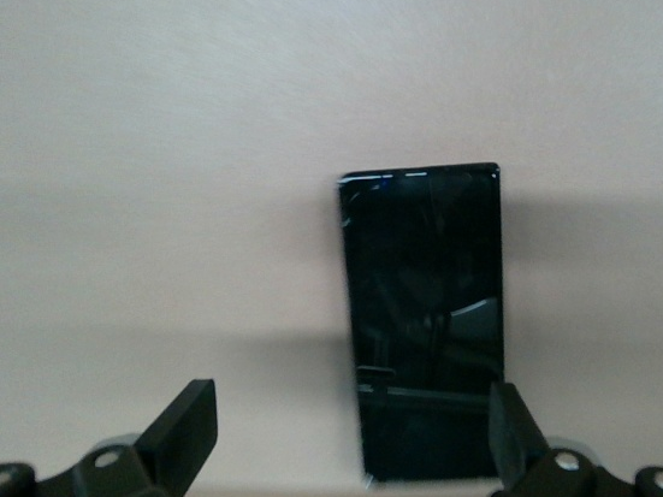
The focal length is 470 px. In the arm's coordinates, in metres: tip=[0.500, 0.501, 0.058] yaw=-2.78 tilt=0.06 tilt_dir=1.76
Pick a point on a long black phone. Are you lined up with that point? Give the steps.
Long black phone: at (425, 325)
Where the gripper would land: (364, 333)
Error right in the image ≈ 0.028 m
Error up in the image ≈ 0.004 m
Image right, in the arm's axes = (cos(yaw), sin(yaw)) = (cos(-2.78), sin(-2.78)) = (-0.935, -0.354)
Image up, in the arm's axes = (-sin(yaw), cos(yaw)) = (0.354, -0.935)
Move = error right × image right + error up × image up = 0.028 × (-0.935, -0.354) + 0.004 × (0.354, -0.935) = (-0.025, -0.014) m
New position = tip + move = (0.500, 0.501) + (-0.025, -0.014) = (0.475, 0.487) m
Distance to move = √((-0.025)² + (-0.014)²) = 0.029 m
Lined up (within 0.02 m)? 0.029 ≥ 0.02, so no
